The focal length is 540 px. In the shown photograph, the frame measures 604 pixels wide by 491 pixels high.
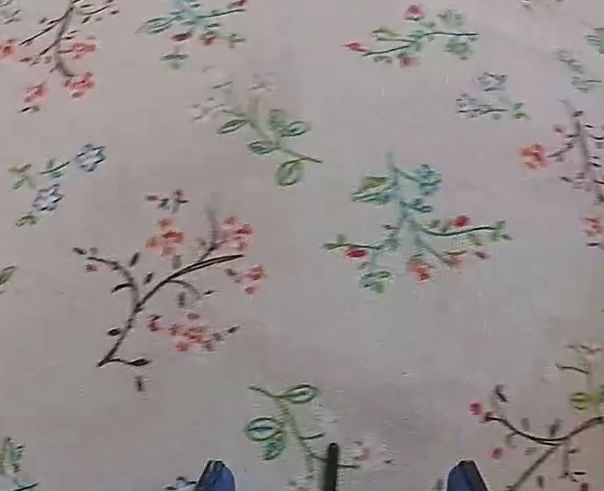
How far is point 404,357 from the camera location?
0.160m

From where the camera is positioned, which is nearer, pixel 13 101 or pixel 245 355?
pixel 245 355

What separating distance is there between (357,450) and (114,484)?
73 millimetres

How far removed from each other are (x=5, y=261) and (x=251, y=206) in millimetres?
84

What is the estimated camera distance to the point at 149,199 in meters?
0.171

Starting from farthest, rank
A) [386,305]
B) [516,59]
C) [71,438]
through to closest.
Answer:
[516,59]
[386,305]
[71,438]

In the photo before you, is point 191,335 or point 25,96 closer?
point 191,335

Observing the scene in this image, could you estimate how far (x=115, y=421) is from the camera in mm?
145

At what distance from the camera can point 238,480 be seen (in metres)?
0.142

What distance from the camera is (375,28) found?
20.8 cm

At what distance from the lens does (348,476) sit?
14.5cm

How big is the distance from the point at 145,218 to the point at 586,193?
16.3cm

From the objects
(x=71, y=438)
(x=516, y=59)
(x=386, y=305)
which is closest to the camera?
(x=71, y=438)

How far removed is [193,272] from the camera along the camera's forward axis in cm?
16.3

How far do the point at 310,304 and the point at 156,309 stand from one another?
4.7 cm

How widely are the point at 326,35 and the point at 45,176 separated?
0.384ft

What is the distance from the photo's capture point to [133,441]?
0.143 meters

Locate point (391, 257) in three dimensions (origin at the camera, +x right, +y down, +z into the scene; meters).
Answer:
(0.029, 0.004, 0.172)

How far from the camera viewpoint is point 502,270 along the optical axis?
6.87 inches

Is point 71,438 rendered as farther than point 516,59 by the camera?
No

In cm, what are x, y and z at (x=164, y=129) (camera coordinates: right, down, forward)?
(-4.8, -4.1, 18.1)

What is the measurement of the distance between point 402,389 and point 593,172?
122 millimetres

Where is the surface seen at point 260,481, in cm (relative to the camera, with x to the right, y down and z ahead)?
(-1.3, 6.6, 14.3)
